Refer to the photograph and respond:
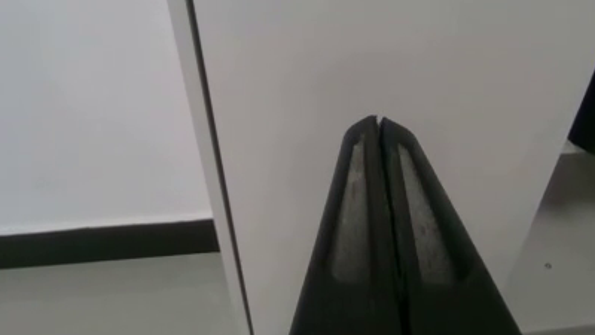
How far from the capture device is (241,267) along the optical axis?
0.345 metres

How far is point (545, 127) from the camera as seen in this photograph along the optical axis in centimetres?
29.2

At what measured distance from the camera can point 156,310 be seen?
672 millimetres

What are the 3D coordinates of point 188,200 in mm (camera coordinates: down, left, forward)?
(44, 147, 673)

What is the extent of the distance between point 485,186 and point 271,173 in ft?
0.485

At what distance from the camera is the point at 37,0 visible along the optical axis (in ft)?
1.604

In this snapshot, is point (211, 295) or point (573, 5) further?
point (211, 295)

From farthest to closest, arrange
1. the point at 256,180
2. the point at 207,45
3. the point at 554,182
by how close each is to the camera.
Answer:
the point at 554,182, the point at 256,180, the point at 207,45

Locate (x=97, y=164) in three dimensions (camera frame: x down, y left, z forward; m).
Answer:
(-0.004, 0.248, 0.627)

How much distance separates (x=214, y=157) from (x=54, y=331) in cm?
52.1

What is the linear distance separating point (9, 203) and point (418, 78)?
0.603m

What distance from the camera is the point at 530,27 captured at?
0.244 m

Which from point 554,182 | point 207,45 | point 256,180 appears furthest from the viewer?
point 554,182

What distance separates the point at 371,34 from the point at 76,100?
0.435 m

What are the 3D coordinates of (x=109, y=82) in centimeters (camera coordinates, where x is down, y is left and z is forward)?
(-9.4, 20.7, 55.2)

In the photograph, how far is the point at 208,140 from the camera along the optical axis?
0.872ft

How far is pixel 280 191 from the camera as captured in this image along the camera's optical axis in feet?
0.981

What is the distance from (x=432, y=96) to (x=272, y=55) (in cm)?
9.2

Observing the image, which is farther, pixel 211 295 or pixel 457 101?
pixel 211 295

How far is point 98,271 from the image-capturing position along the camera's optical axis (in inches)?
28.34

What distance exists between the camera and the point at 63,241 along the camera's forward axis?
70.0 cm

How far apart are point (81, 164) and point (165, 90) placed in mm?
160

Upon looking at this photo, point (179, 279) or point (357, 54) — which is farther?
point (179, 279)
